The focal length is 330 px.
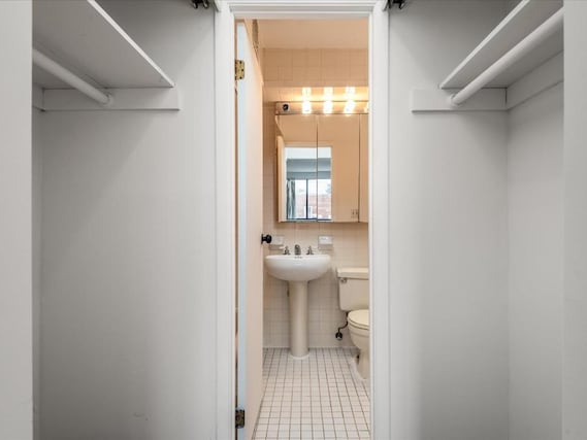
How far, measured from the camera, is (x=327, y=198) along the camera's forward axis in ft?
8.43

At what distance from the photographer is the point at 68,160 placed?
1303 millimetres

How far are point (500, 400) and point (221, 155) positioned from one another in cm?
147

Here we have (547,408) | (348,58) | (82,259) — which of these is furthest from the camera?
(348,58)

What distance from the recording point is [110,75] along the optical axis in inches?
46.5

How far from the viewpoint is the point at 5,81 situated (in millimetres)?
457

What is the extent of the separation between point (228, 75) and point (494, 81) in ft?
3.37

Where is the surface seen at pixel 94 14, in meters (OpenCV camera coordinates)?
(-0.50, -0.51, 0.82)

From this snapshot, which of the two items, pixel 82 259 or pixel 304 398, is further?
pixel 304 398

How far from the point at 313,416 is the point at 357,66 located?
2.35 metres

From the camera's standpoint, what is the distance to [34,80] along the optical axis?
3.96 ft

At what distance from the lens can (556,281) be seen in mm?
1058

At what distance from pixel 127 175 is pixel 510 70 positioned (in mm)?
1471

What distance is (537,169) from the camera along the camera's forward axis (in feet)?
3.73

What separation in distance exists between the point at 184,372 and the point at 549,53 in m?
1.69

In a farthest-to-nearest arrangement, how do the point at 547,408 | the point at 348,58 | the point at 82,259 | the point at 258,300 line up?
the point at 348,58 → the point at 258,300 → the point at 82,259 → the point at 547,408

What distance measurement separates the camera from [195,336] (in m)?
1.30

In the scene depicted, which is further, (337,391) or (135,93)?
(337,391)

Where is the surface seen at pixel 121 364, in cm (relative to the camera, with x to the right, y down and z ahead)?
(-69, 58, 131)

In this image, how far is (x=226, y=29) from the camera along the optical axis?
1.30 metres

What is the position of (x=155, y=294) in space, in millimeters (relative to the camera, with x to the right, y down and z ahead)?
(-552, 296, 1307)

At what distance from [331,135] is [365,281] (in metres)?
1.16
